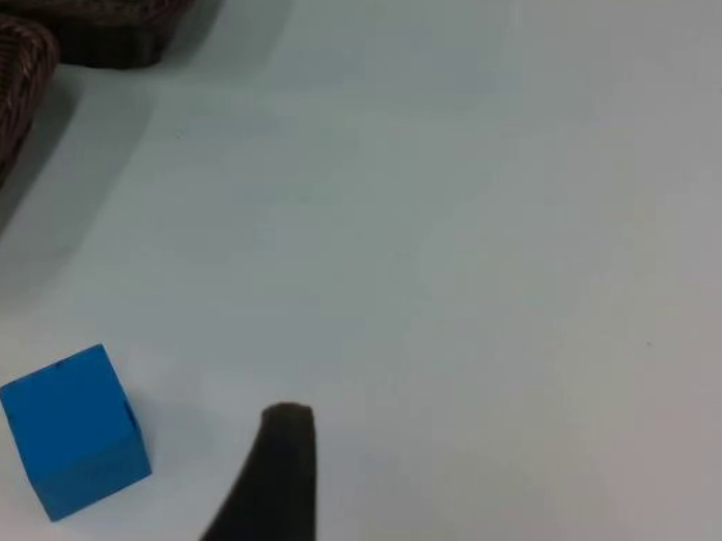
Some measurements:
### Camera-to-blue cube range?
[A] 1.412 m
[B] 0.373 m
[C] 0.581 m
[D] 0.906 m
[B] 0.373 m

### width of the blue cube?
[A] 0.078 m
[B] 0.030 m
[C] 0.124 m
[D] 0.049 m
[D] 0.049 m

